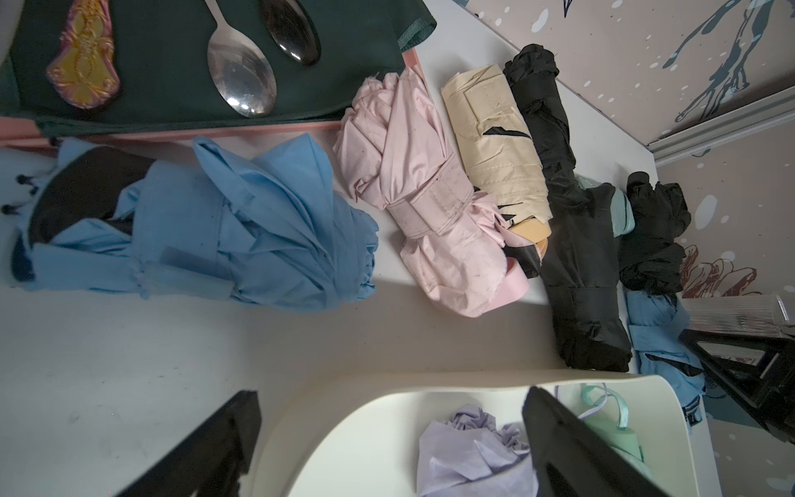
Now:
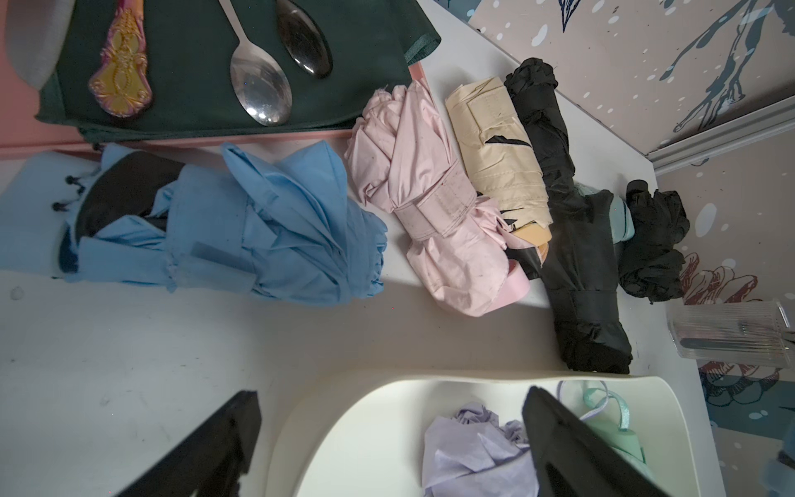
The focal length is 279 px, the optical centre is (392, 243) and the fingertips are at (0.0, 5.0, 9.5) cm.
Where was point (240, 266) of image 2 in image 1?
[215, 272]
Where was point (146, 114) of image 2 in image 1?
[113, 105]
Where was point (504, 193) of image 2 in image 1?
[503, 187]
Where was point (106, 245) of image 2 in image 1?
[64, 251]
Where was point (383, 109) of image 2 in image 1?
[373, 99]
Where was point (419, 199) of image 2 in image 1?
[413, 195]
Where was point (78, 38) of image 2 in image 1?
[34, 21]
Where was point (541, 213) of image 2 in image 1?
[541, 207]
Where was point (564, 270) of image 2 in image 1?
[563, 267]
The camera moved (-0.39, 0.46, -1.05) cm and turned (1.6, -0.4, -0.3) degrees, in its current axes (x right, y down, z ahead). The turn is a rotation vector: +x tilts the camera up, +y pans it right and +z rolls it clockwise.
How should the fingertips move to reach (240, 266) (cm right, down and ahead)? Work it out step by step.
Match in image 1: (215, 272)
Lens distortion: small
Corrected for the turn = (215, 272) rotated by (-1.6, 0.4, 0.3) degrees = (217, 279)
Disparity in x = 217 - 240 = -23 px
Pixels from centre = 217 - 392 = -175 px
Depth = (focal length × move right - pixels from centre × move ahead) / disparity = (279 × (-0.39) - (-175) × (-1.05)) / (-23) = (-108.81 - 183.75) / (-23) = -292.56 / (-23) = 12.7 cm
Right of the camera = (x - centre x) × depth / focal length = (240 - 392) × 12.7 / 279 = -6.9 cm
Down from the camera = (y - centre y) × depth / focal length = (266 - 243) × 12.7 / 279 = 1.0 cm
Offset = (right, down, depth) - fingertips = (-6.9, 1.0, 12.7) - (0.0, 5.0, 9.5) = (-6.9, -4.0, 3.2) cm
Is that point where the fingertips would close? no
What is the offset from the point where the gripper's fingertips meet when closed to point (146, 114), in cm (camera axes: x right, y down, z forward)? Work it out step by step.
Match in image 1: (113, 105)
Lens distortion: small
Corrected for the turn = (113, 105) rotated by (-1.6, 0.4, 0.3) degrees = (121, 114)
Disparity in x = 121 - 146 = -25 px
Pixels from centre = 121 - 392 = -271 px
Depth = (focal length × move right - pixels from centre × move ahead) / disparity = (279 × (-0.39) - (-271) × (-1.05)) / (-25) = (-108.81 - 284.55) / (-25) = -393.36 / (-25) = 15.7 cm
Right of the camera ≈ -13.9 cm
Down from the camera ≈ -6.8 cm
Offset = (right, down, depth) - fingertips = (-13.9, -6.8, 15.7) - (0.0, 5.0, 9.5) = (-13.9, -11.8, 6.2) cm
Is that point where the fingertips would close? no
